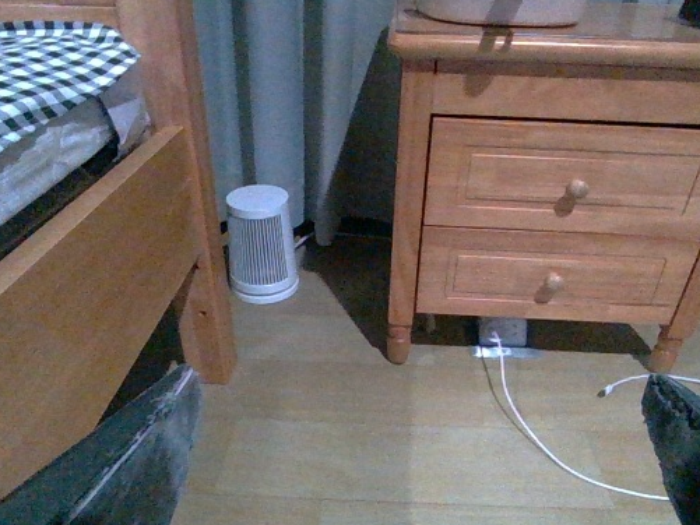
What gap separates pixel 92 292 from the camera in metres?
0.451

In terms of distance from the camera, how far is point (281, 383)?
0.862 metres

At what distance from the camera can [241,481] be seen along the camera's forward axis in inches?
28.05

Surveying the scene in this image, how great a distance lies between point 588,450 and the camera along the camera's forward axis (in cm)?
74.4

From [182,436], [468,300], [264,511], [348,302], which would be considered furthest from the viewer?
[348,302]

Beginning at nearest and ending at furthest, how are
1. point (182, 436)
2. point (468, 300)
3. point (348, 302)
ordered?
point (182, 436)
point (468, 300)
point (348, 302)

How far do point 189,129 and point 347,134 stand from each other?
48.1 cm

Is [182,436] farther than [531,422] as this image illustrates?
No

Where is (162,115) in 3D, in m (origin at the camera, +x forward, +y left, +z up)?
(0.660, 0.218, 0.172)

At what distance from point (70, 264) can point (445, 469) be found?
52.7 centimetres

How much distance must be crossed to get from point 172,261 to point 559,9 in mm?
546

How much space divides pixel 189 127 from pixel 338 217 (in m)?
0.545

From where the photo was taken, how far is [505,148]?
0.696m

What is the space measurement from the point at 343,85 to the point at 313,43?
0.291ft

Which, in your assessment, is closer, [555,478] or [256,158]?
[555,478]

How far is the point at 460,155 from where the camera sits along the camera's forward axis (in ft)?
2.319

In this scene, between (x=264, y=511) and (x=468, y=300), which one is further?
(x=468, y=300)

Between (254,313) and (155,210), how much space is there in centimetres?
45.8

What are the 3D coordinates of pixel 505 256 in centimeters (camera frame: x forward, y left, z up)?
(78.1, -21.9, 0.9)

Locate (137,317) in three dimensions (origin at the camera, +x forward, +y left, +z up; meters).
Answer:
(0.532, 0.200, -0.052)

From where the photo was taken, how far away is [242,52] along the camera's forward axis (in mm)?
1031

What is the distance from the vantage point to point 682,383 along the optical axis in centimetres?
84.2

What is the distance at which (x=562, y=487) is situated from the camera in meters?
0.699
